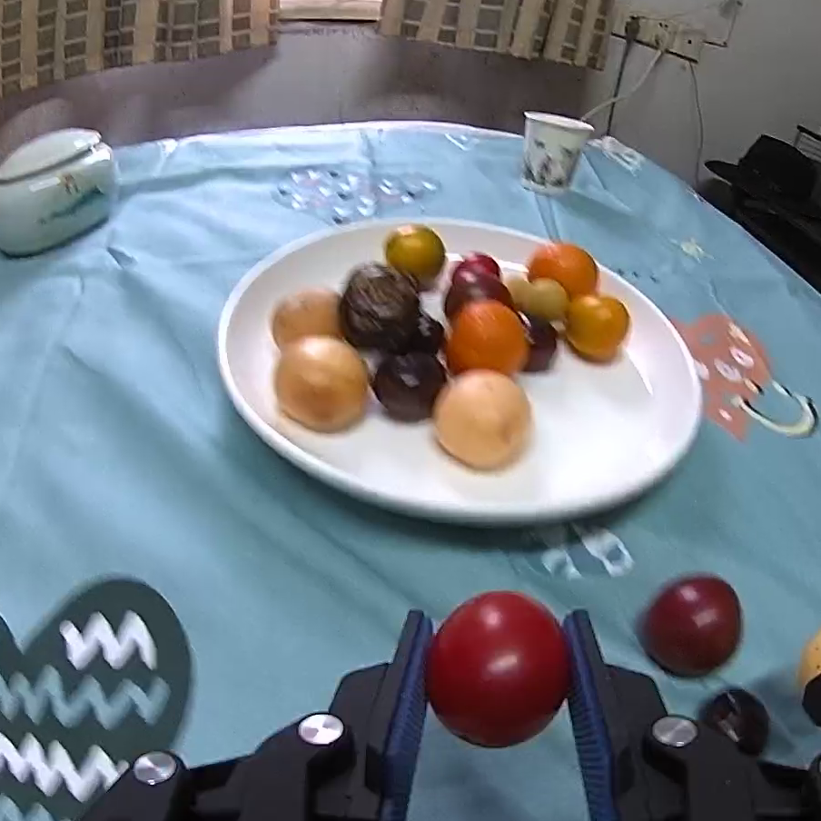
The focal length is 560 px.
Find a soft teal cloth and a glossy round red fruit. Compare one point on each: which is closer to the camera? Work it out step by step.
Soft teal cloth: at (132, 470), depth ~ 21.7 cm
Glossy round red fruit: at (497, 667), depth ~ 10.0 cm
Comparison: 10.0 < 21.7
Closer: glossy round red fruit
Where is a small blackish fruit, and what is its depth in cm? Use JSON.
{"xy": [737, 717], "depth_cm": 17.6}
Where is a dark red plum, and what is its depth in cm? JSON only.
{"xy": [690, 638], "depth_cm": 18.8}
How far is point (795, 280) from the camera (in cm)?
48.1
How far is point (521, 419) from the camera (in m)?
0.24
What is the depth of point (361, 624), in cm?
19.6
